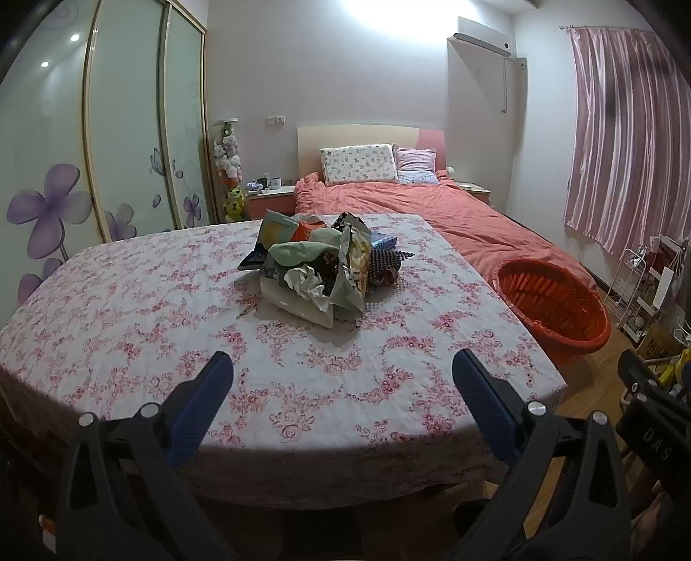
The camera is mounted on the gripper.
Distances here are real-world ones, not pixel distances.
The straight-line distance between the spot at [431, 404] and the spot at [493, 133] is 329.3 centimetres.
The spot at [177, 340] appears at a camera distance of 28.6 centimetres.
The camera sees the spot at [547, 184] at a depth of 215.6 centimetres.
Depth-wise, of the spot at [431, 404] and the spot at [454, 77], the nearer is the spot at [431, 404].
From where the picture was taken, the spot at [422, 403] is about 22.5 centimetres away.
Of the pair the spot at [336, 412] and the spot at [493, 133], the one farther out is the spot at [493, 133].
The direct distance between the spot at [177, 340] and the spot at [422, 403] works out to 29.5 centimetres.
A string stretched from the spot at [547, 184] to the spot at [336, 412] would measure 320.7 centimetres.
